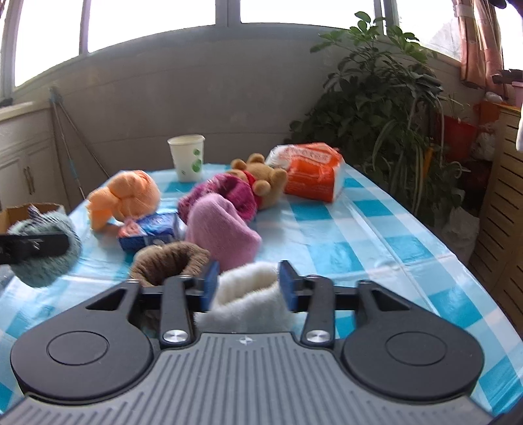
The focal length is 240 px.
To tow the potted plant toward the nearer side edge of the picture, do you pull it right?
Yes.

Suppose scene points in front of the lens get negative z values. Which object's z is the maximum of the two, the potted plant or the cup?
The cup.

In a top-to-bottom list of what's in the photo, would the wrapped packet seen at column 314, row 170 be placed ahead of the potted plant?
No.

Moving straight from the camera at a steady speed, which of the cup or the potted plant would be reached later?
The potted plant.

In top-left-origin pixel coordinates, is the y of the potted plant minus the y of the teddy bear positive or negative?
Negative.

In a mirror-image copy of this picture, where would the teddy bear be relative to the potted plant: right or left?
Right.

